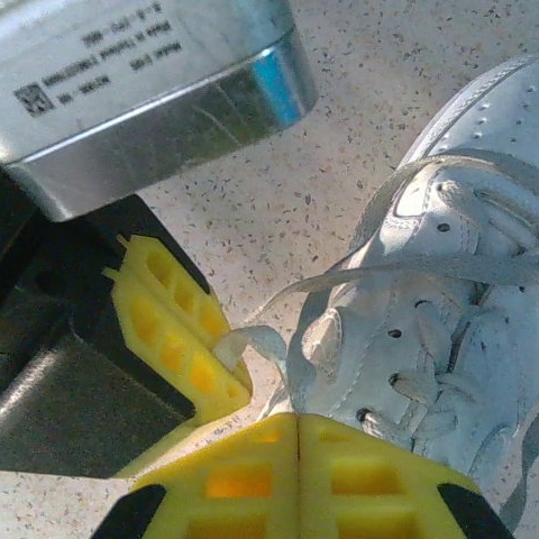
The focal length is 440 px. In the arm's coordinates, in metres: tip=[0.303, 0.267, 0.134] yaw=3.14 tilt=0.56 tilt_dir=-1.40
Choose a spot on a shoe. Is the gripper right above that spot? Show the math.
Shoe: at (440, 334)
Where the gripper would land: (310, 410)
Gap right in the picture ~ 0.036 m
Gap up in the picture ~ 0.020 m
Picture right, in the arm's axes = (cos(yaw), sin(yaw)) = (cos(3.14), sin(3.14)) = (-1.000, 0.002)
Picture up, in the arm's axes = (-sin(yaw), cos(yaw)) = (-0.002, -1.000)
Move = gap right * picture right + gap up * picture up = 0.036 * (-1.000, 0.002) + 0.020 * (-0.002, -1.000) = (-0.036, -0.020) m
New position = tip + move = (0.303, 0.267) + (-0.036, -0.020) = (0.267, 0.247) m
Distance to move = sqrt((-0.036)**2 + (-0.020)**2) = 0.041 m
Lined up (within 0.02 m)? 0.041 >= 0.02, so no
